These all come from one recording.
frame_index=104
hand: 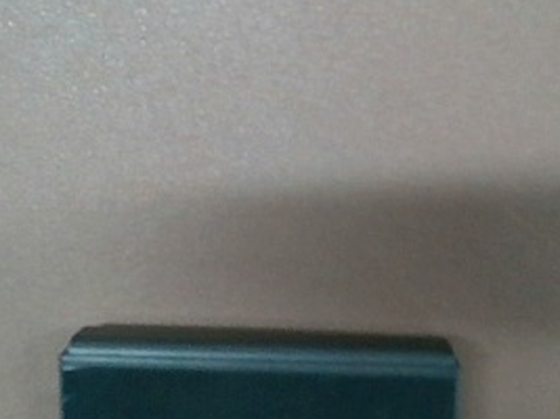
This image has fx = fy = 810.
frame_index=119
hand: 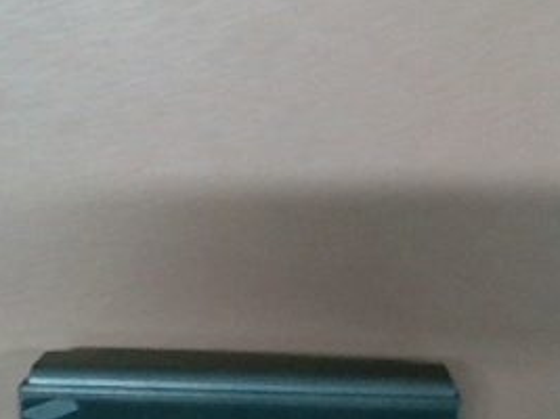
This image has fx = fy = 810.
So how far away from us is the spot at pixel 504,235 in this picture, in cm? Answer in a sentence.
The z-distance from the camera to the spot at pixel 504,235 is 14.7 cm.
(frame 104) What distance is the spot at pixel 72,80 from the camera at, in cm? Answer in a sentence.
The distance from the camera to the spot at pixel 72,80 is 15.9 cm.
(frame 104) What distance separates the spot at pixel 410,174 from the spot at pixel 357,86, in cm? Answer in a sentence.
The vector from the spot at pixel 410,174 to the spot at pixel 357,86 has a length of 2.0 cm.
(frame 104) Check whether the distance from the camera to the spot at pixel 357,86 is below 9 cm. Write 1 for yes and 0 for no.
0
